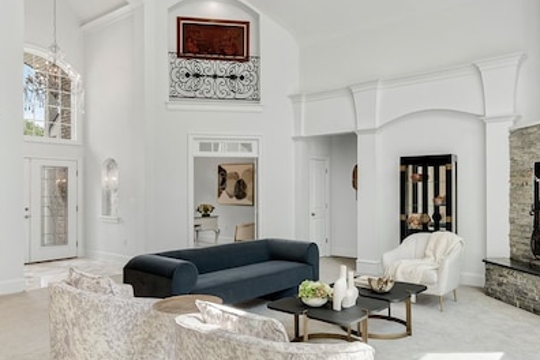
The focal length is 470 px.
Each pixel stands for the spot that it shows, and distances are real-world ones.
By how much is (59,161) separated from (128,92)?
7.04 ft

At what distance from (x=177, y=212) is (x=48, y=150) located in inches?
122

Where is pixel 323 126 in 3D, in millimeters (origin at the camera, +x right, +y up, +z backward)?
(1000, 1011, -8832)

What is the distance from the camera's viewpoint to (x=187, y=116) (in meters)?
8.66

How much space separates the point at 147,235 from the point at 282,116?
3.43m

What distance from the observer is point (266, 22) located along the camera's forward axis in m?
9.19

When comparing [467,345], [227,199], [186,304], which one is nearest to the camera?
[186,304]

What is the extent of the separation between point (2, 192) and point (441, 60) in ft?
22.3

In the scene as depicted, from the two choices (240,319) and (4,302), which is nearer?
(240,319)

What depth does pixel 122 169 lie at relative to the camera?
350 inches

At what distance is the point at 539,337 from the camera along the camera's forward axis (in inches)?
181

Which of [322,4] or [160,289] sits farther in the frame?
[322,4]

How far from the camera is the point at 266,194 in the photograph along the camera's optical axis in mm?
9048

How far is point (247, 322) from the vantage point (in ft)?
6.97

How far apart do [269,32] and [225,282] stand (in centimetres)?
587

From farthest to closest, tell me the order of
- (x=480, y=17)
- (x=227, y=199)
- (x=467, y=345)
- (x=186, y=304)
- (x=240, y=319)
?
(x=227, y=199) → (x=480, y=17) → (x=467, y=345) → (x=186, y=304) → (x=240, y=319)

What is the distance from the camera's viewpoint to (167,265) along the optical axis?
4.60 m

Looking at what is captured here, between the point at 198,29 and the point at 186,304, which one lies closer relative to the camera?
the point at 186,304

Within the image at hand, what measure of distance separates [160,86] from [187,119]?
0.77m

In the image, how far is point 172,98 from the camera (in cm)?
864

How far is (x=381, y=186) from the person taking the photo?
8127 millimetres

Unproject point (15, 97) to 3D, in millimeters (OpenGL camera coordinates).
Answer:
(-3561, 1154, -6411)

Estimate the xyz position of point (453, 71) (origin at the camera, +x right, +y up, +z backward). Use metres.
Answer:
(2.78, 1.65, -7.25)
